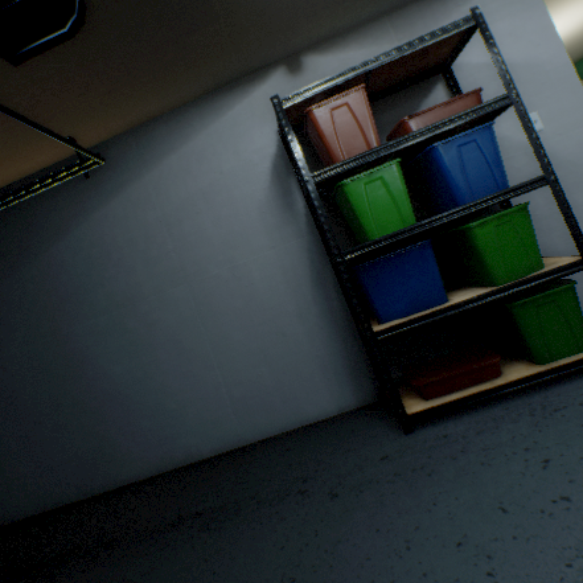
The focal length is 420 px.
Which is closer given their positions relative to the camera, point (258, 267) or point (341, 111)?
point (341, 111)

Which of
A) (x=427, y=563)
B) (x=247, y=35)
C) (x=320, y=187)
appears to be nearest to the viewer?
(x=427, y=563)

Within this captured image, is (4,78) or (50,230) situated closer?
(4,78)

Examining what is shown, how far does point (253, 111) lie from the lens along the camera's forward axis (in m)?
2.94

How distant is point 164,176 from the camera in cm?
300

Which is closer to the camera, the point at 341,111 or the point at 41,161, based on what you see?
the point at 341,111

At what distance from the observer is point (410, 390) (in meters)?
2.75

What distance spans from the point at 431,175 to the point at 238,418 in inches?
81.2

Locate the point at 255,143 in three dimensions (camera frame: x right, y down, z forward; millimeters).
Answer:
(-265, -1078, 2959)

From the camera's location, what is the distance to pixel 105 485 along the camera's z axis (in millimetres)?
3165

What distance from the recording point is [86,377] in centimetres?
312

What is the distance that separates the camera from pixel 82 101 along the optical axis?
2.38 m

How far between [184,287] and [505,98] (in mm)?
2285

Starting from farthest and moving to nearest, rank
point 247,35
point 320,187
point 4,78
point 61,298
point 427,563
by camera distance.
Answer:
point 61,298 > point 320,187 > point 247,35 > point 4,78 > point 427,563

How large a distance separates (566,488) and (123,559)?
195cm

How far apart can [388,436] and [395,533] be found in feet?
2.62

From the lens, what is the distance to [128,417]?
312 cm

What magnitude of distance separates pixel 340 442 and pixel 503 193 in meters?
1.65

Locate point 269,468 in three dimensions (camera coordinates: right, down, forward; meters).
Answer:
(-0.15, 1.03, 2.59)

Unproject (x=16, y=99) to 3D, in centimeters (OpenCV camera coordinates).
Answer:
(-153, -107, 211)

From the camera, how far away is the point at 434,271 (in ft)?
8.00

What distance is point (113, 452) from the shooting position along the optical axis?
3.15 metres

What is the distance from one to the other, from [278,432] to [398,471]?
45.9 inches
